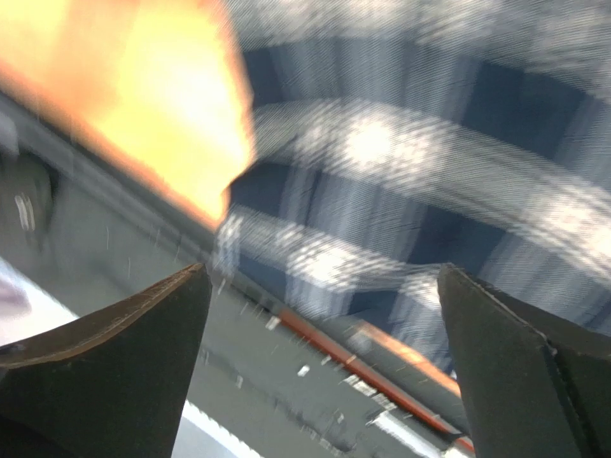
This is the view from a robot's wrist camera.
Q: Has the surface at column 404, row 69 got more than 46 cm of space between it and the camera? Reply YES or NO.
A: NO
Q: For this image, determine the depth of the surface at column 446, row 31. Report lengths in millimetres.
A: 224 mm
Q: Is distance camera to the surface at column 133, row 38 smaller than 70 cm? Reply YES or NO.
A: YES
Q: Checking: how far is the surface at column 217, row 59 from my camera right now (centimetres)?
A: 27.0 cm
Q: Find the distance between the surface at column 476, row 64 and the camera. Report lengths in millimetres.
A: 223 mm
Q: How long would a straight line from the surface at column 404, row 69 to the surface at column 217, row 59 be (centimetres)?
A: 12.1 cm
